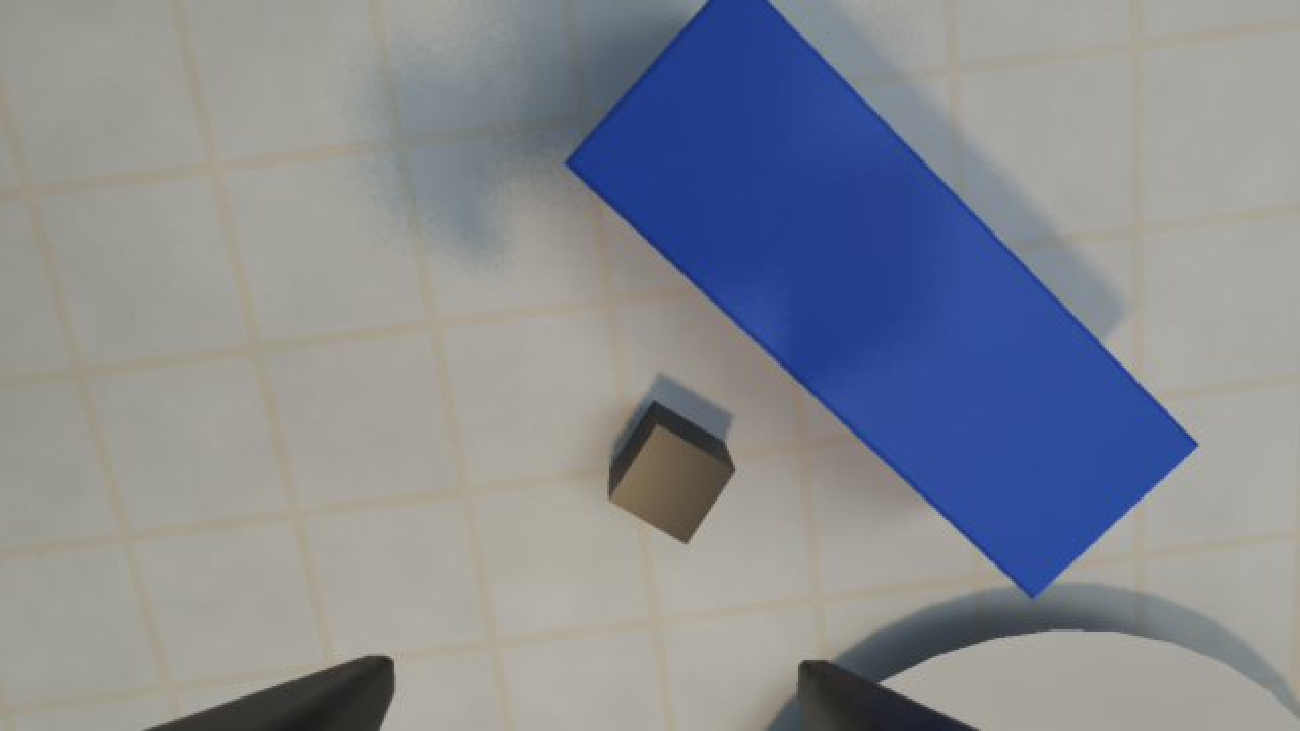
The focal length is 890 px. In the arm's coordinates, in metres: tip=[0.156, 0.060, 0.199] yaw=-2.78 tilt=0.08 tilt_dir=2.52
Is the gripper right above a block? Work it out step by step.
Block: at (669, 472)
Going straight down, the gripper lands at: (606, 426)
Error right in the picture ≈ 0.018 m
Error up in the picture ≈ -0.006 m
Picture right, in the arm's axes = (cos(yaw), sin(yaw)) = (cos(-2.78), sin(-2.78)) = (-0.935, -0.354)
Picture up, in the arm's axes = (-sin(yaw), cos(yaw)) = (0.354, -0.935)
Move = error right × picture right + error up × picture up = 0.018 × (-0.935, -0.354) + (-0.006) × (0.354, -0.935) = (-0.019, -0.001) m
Target = tip + move = (0.156, 0.060) + (-0.019, -0.001) = (0.137, 0.059) m
Length of the move = √((-0.019)² + (-0.001)²) = 0.019 m
Lined up (within 0.02 m)? 0.019 < 0.02, so yes
